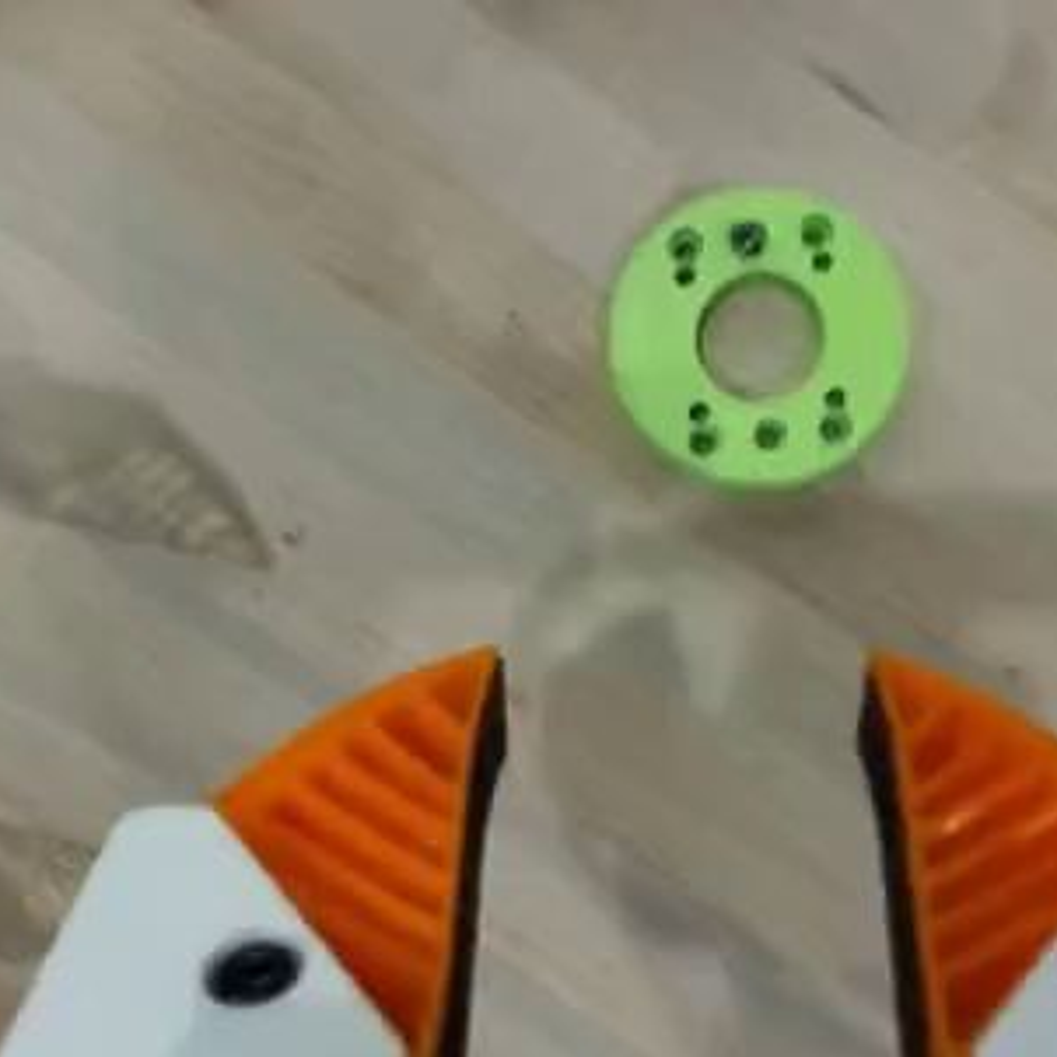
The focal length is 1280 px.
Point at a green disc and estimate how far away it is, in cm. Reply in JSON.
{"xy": [747, 232], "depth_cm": 38.1}
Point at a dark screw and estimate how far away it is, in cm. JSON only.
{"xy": [257, 967], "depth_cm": 11.6}
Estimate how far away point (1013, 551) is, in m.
0.401
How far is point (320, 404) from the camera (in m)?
0.402
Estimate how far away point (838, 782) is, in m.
0.407
